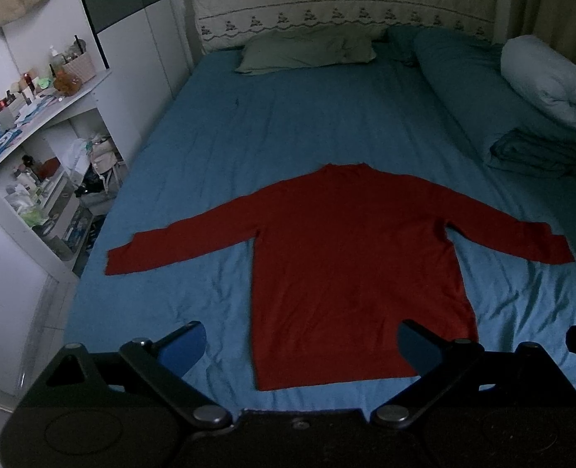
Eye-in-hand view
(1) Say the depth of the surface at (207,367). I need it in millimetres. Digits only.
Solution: 534
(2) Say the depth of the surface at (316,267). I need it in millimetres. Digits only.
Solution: 648
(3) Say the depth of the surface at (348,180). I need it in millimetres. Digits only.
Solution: 809
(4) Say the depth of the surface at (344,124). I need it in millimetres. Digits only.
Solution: 991
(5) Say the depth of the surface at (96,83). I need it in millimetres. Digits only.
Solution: 1031
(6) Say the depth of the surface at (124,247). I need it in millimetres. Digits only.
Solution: 754
